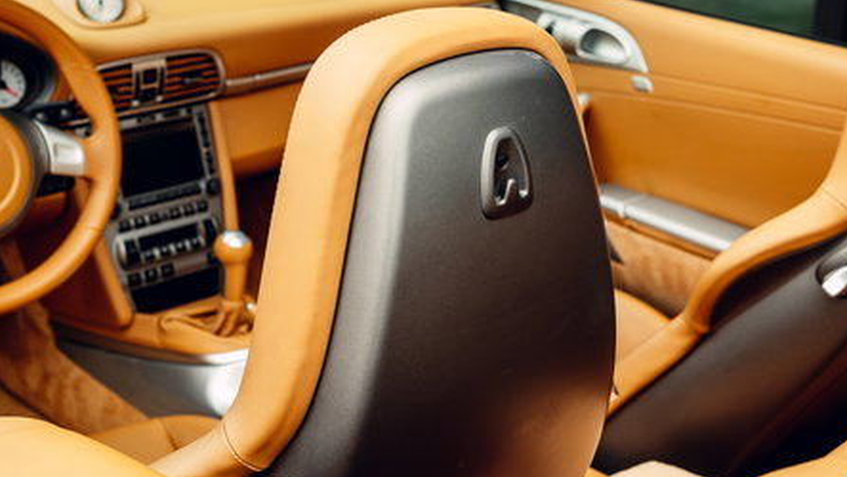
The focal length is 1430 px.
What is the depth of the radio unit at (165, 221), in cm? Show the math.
Edges: (155, 111), (173, 307)
Physical span ≈ 27.8 cm
Apparent span = √((173 − 155)² + (307 − 111)²) = 197 px
Depth = focal length × physical span / apparent span = 1430 × 27.8 / 197 = 201.8 cm
